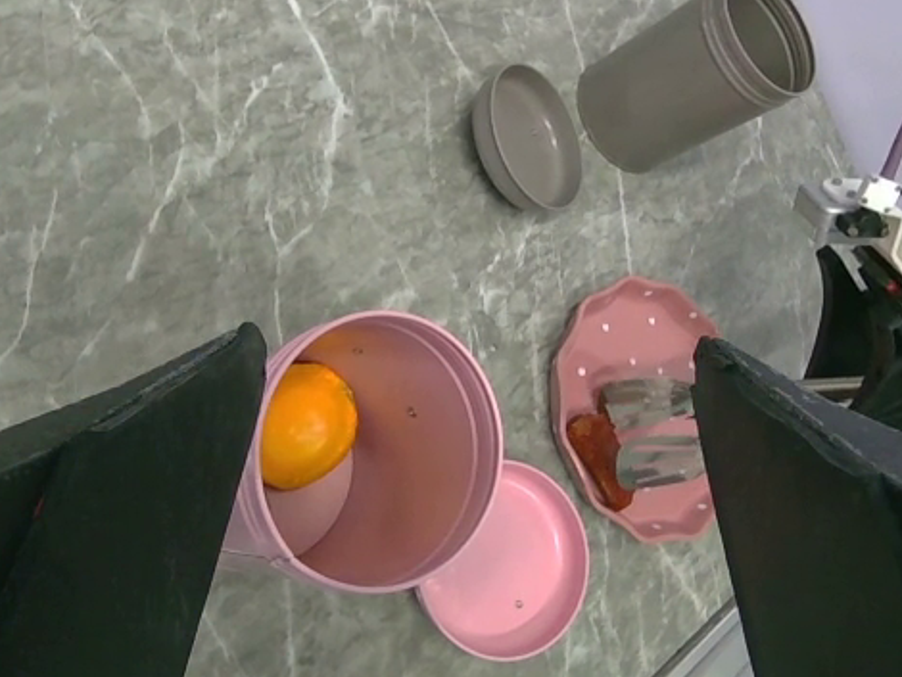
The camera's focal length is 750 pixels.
- the grey container at (728, 56) - width (metres): 0.10
- length (the grey container at (728, 56)) (metres): 0.18
- the pink scalloped plate at (638, 328) → the grey container at (728, 56) length (metres): 0.21
